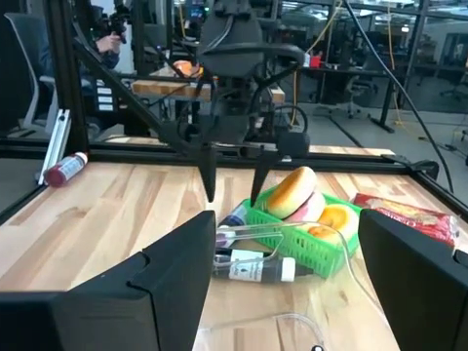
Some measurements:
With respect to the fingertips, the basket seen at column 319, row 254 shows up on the right side of the frame.
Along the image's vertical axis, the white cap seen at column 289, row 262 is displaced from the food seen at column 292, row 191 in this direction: down.
